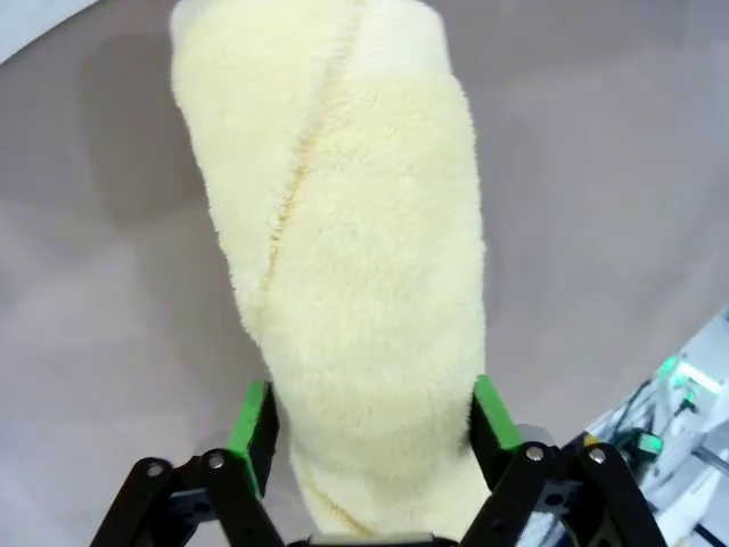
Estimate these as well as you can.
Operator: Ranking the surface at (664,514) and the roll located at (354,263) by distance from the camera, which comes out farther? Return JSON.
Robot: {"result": "surface at (664,514)"}
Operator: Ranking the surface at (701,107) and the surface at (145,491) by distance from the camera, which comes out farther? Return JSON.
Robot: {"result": "surface at (701,107)"}
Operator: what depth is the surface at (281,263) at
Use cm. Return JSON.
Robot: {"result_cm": 9.9}
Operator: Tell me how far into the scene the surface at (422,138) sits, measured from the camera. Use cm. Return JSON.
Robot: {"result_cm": 9.4}
